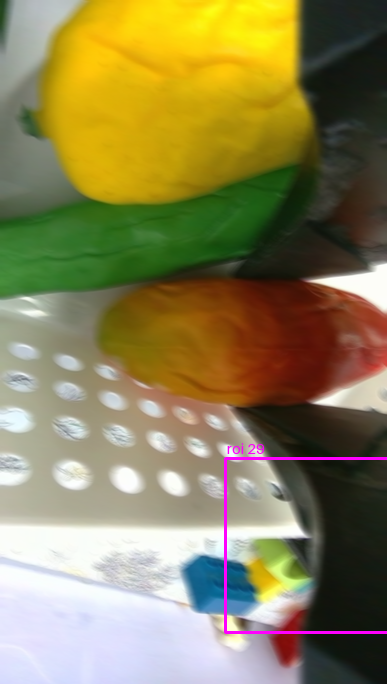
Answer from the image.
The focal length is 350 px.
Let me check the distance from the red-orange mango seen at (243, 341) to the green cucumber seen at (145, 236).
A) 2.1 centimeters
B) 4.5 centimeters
B)
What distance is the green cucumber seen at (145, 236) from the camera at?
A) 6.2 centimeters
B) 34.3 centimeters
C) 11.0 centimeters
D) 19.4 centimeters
C)
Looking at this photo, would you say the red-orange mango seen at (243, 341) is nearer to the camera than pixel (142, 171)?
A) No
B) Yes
A)
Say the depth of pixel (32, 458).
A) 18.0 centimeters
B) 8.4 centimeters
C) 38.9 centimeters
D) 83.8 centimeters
B)
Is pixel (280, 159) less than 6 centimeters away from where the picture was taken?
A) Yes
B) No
B)
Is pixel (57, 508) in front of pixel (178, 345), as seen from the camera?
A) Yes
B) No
A)
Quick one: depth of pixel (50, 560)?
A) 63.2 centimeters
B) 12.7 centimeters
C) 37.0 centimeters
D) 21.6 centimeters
D)
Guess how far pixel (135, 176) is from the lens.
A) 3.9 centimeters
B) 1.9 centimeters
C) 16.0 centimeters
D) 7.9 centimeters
D)
